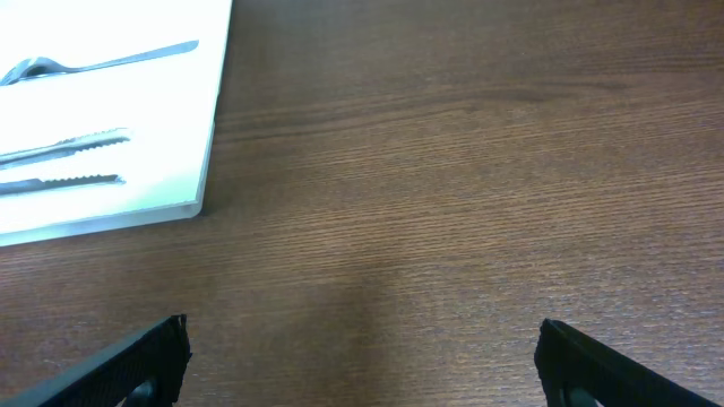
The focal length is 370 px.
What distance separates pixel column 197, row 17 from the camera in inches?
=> 14.3 in
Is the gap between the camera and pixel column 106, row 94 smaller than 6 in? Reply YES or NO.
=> NO
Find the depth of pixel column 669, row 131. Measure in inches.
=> 8.7 in
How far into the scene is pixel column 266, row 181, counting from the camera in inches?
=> 10.4 in
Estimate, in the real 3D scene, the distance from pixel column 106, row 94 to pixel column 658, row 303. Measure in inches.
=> 17.2 in
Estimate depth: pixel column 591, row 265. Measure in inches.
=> 7.7 in
